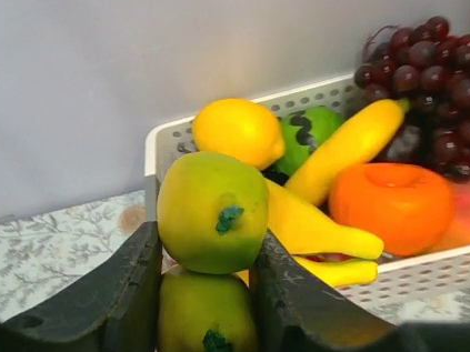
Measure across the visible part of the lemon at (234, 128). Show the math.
Physical size ≈ 8.4 cm
Endpoints: (196, 115), (284, 145)
Apparent size = √((284 - 196)² + (145 - 115)²) = 93 px
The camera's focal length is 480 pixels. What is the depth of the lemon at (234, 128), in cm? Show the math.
Depth = focal length · physical size / apparent size = 480 · 8.4 / 93 = 43.4 cm
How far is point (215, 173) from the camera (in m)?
0.117
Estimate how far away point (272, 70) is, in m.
0.452
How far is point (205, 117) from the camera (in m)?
0.433
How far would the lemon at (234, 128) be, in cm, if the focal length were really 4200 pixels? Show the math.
Depth = focal length · physical size / apparent size = 4200 · 8.4 / 93 = 379.4 cm
